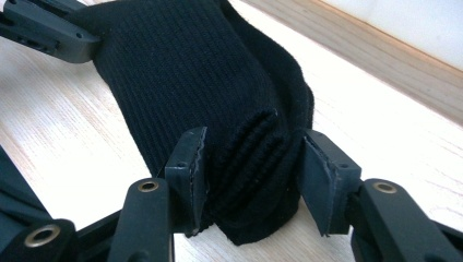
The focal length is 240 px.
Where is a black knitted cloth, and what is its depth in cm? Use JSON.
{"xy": [194, 72], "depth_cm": 11.0}
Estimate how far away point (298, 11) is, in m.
0.144
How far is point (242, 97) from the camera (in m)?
0.099
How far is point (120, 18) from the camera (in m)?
0.124
